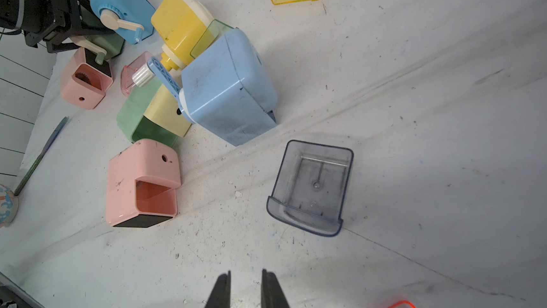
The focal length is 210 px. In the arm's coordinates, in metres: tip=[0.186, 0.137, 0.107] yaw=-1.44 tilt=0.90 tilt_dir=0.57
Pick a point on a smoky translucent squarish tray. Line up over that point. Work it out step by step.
Smoky translucent squarish tray: at (313, 183)
Going straight down, the gripper lands at: (302, 264)
Gap right in the image: about 0.014 m
Gap up in the image: about 0.062 m
Image right, in the arm's axes = (cos(yaw), sin(yaw)) = (cos(-1.44), sin(-1.44)) = (0.130, -0.991)
Image up, in the arm's axes = (-sin(yaw), cos(yaw)) = (0.991, 0.130)
Move = gap right * image right + gap up * image up = 0.014 * (0.130, -0.991) + 0.062 * (0.991, 0.130) = (0.063, -0.006) m
Goal = tip + move = (0.186, 0.137) + (0.063, -0.006) = (0.249, 0.131) m
Length of the move = sqrt(0.063^2 + (-0.006)^2) = 0.063 m
Lined up before the move (within 0.02 m)? 0.063 >= 0.02, so no
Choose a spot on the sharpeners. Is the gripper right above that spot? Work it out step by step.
Sharpeners: at (141, 183)
Going straight down, the gripper lands at: (302, 264)
Gap right in the image: about -0.148 m
Gap up in the image: about 0.068 m
Image right, in the arm's axes = (cos(yaw), sin(yaw)) = (cos(-1.44), sin(-1.44)) = (0.130, -0.991)
Image up, in the arm's axes = (-sin(yaw), cos(yaw)) = (0.991, 0.130)
Move = gap right * image right + gap up * image up = -0.148 * (0.130, -0.991) + 0.068 * (0.991, 0.130) = (0.048, 0.156) m
Goal = tip + move = (0.186, 0.137) + (0.048, 0.156) = (0.234, 0.293) m
Length of the move = sqrt(0.048^2 + 0.156^2) = 0.163 m
Lined up (within 0.02 m)? 0.163 >= 0.02, so no
